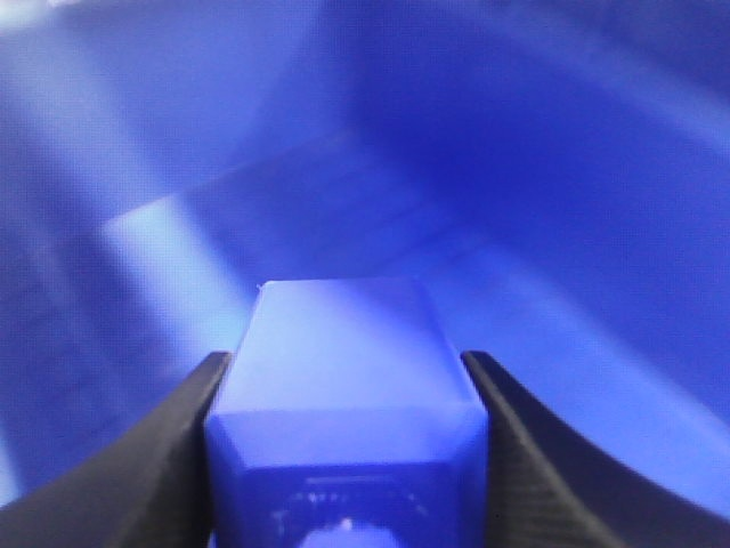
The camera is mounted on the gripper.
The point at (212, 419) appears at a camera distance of 9.0 cm.
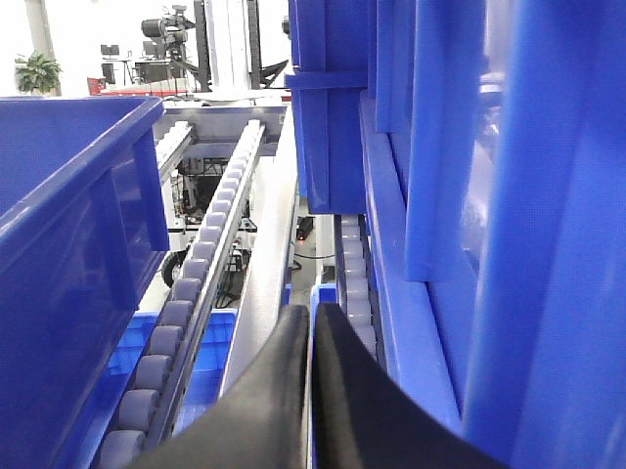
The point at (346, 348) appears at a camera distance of 9.3 cm.
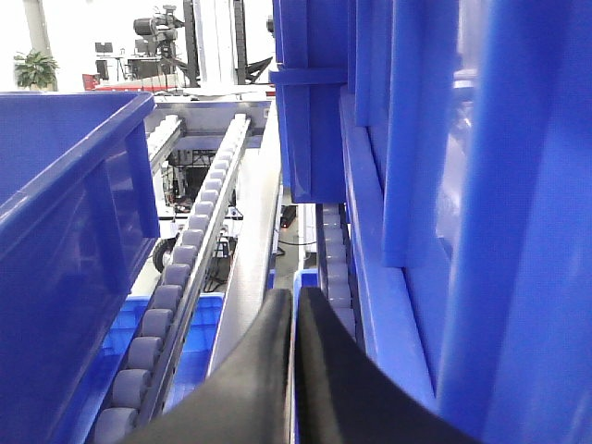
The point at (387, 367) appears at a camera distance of 16.3 cm.
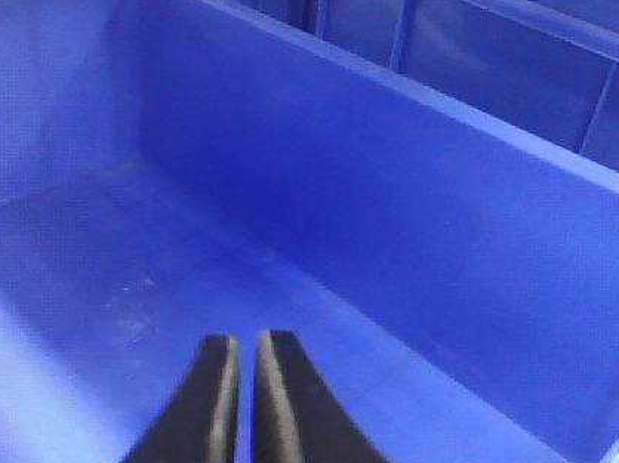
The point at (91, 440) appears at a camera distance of 38.8 cm.
